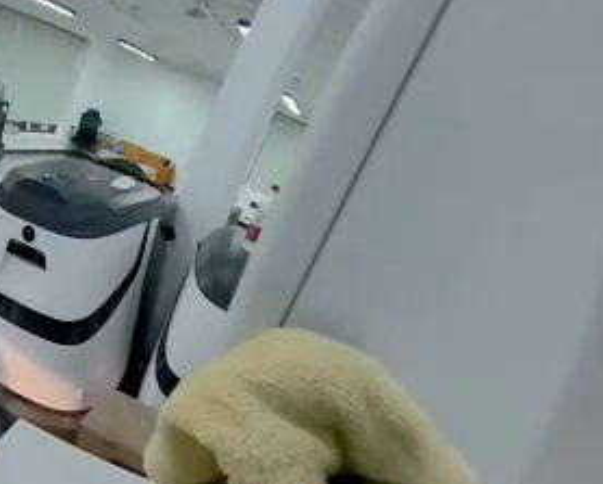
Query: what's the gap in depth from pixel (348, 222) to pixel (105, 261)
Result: 35.1 inches
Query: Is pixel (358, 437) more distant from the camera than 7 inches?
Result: No
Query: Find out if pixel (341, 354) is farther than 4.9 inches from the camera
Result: No
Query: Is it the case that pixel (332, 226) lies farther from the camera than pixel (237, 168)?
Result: No
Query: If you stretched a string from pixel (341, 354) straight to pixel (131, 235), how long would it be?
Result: 44.4 inches
